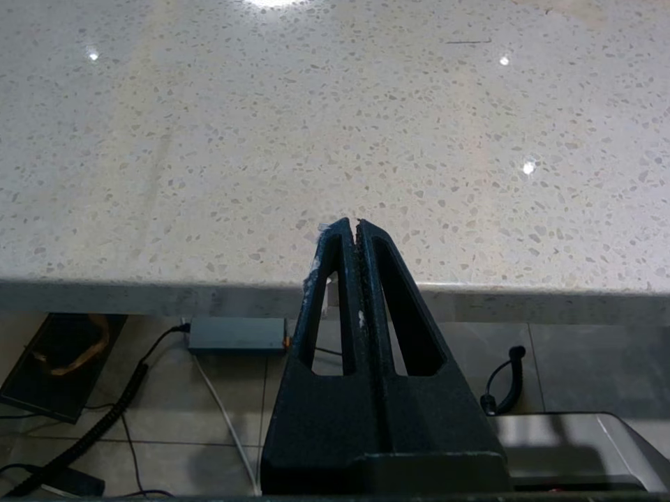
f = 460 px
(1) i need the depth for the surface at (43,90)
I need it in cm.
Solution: Approx. 23.5 cm
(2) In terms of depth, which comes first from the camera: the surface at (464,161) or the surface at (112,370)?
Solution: The surface at (464,161)
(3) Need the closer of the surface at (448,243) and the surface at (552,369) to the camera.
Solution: The surface at (448,243)
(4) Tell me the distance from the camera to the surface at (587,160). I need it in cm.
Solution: Approx. 22.3 cm
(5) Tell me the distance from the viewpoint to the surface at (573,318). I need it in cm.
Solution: Approx. 20.4 cm
